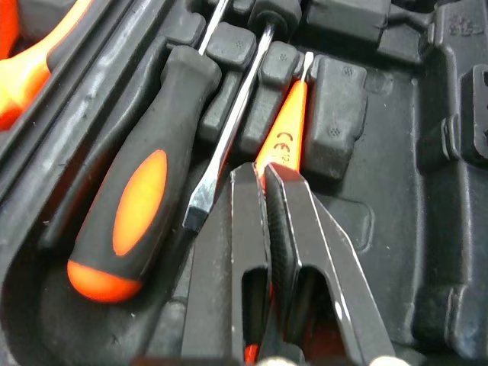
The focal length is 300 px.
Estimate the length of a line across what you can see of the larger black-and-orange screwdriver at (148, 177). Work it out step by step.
Actual size ≈ 9.1 cm
Endpoints: (90, 298), (207, 57)
Size in the image = sqrt((207 - 90)^2 + (298 - 57)^2) = 268 px
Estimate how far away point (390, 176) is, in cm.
12.0
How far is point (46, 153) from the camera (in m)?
0.091
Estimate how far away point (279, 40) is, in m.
0.137
